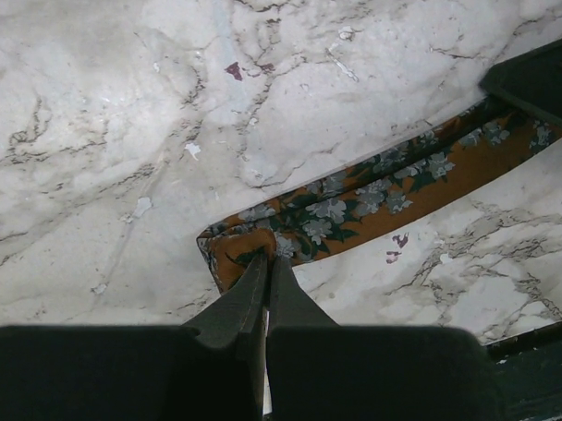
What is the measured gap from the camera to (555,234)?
232mm

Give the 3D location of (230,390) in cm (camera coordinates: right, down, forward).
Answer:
(-0.8, 2.7, 5.3)

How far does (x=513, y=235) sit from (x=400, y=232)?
0.256ft

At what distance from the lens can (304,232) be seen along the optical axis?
20.4 cm

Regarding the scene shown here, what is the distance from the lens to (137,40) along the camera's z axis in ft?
0.592

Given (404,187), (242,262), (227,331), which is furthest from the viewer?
(404,187)

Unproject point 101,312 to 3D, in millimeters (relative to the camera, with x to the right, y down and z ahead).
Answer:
(-103, 59, 207)

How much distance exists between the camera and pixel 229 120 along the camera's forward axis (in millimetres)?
193

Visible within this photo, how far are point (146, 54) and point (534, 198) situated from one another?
9.55 inches

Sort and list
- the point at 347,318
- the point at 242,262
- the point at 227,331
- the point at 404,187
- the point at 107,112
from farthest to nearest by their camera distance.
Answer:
the point at 347,318
the point at 404,187
the point at 107,112
the point at 242,262
the point at 227,331

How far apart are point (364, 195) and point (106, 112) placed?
14.3cm

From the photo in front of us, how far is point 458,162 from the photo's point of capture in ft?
0.676

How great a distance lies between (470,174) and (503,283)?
84 millimetres

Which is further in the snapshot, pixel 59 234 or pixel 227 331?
pixel 59 234

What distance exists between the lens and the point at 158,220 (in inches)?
7.88

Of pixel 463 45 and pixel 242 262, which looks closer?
pixel 242 262

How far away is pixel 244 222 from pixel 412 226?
0.334 feet

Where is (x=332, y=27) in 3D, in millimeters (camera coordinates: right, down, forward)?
(27, -96, 190)

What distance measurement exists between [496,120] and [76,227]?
0.242 metres

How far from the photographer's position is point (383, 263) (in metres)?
0.222

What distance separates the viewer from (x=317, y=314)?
86 millimetres

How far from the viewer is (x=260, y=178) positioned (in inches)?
7.95

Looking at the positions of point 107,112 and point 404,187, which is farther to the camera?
point 404,187
